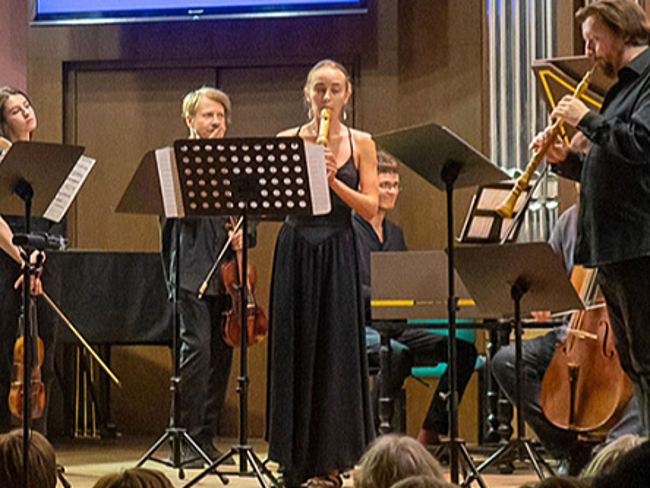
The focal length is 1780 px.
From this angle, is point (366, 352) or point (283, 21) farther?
point (283, 21)

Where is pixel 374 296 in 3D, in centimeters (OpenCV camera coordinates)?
(21, 23, 769)

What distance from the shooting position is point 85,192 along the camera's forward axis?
10.8 meters

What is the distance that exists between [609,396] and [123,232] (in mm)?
4333

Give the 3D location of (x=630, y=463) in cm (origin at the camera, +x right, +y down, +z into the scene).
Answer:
(33, 24, 190)

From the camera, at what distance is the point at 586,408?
6978 millimetres

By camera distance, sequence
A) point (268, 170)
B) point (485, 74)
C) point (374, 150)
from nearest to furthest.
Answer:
point (268, 170)
point (374, 150)
point (485, 74)

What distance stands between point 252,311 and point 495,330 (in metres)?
1.02

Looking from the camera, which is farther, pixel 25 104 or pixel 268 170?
pixel 25 104

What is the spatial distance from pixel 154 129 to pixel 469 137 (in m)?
1.92

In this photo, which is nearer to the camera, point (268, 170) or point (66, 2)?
point (268, 170)

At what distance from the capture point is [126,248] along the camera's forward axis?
10.5 meters

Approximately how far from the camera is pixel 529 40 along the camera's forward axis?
907 cm

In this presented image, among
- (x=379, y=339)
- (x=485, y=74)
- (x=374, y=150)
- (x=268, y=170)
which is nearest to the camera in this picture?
(x=268, y=170)

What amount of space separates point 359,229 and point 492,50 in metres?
1.62

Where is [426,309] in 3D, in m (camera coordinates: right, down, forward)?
(0.43, 0.28, 7.61)

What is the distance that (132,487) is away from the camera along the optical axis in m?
3.59

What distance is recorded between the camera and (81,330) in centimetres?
887

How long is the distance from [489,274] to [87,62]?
532 centimetres

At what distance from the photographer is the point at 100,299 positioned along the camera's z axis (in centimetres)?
893

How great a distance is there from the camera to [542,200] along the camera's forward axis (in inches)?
346

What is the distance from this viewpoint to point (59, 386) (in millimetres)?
9970

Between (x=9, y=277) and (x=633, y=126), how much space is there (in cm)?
372
